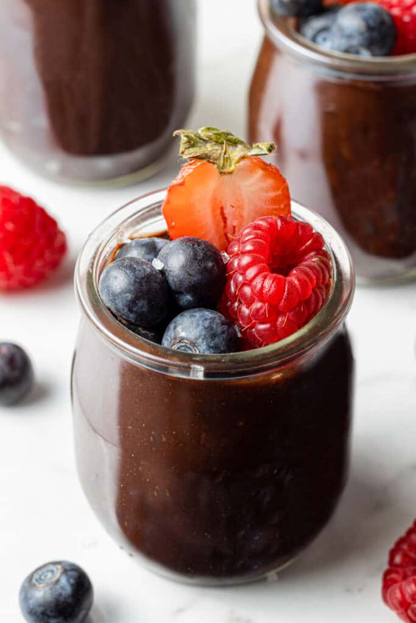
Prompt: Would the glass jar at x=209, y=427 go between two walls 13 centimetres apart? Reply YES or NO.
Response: YES

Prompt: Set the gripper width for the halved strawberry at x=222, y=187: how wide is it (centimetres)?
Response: About 2.7 centimetres.

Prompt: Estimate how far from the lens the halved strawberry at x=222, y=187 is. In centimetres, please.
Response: 34.2 centimetres.

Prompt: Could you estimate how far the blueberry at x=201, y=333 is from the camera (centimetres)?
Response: It's about 32.3 centimetres away.

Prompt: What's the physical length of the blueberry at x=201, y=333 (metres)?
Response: I make the blueberry at x=201, y=333 about 0.016 metres.

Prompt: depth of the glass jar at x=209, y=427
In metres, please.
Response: Looks like 0.332 metres.

